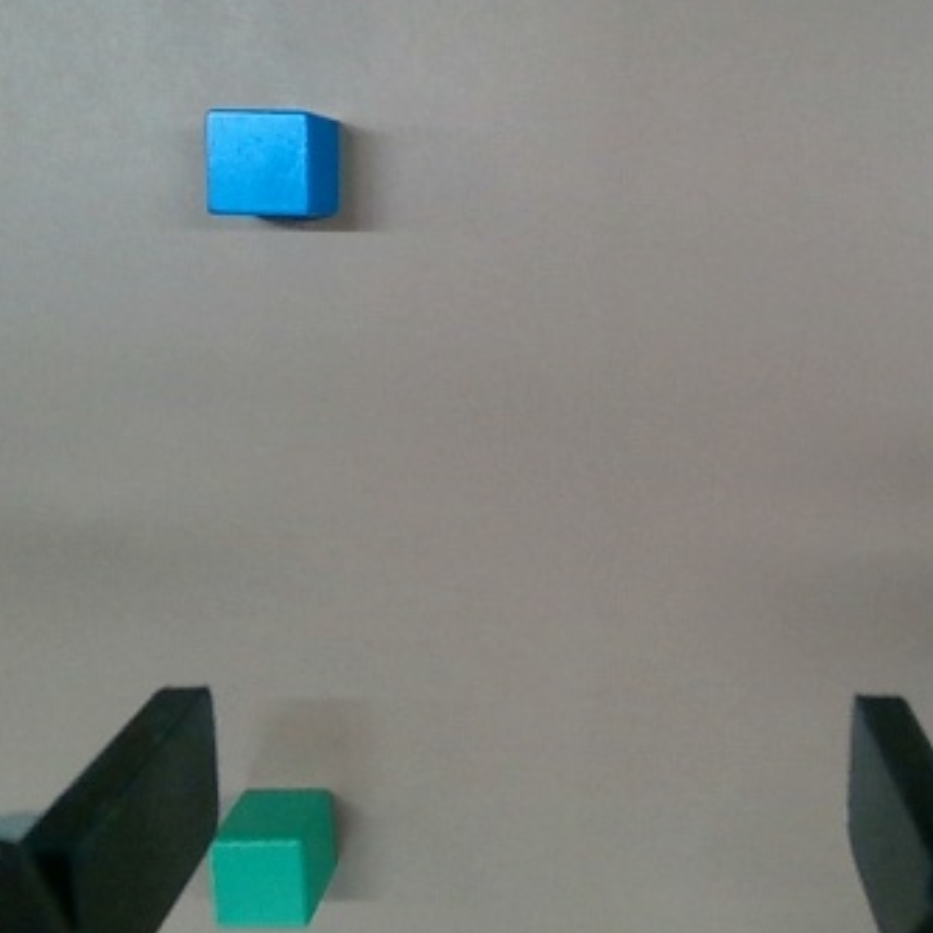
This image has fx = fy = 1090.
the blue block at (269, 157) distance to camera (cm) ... 50.0
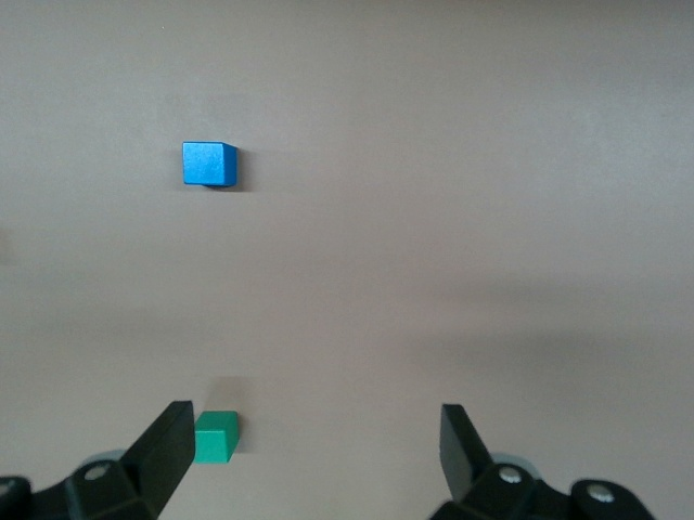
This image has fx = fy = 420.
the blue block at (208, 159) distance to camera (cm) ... 47.9
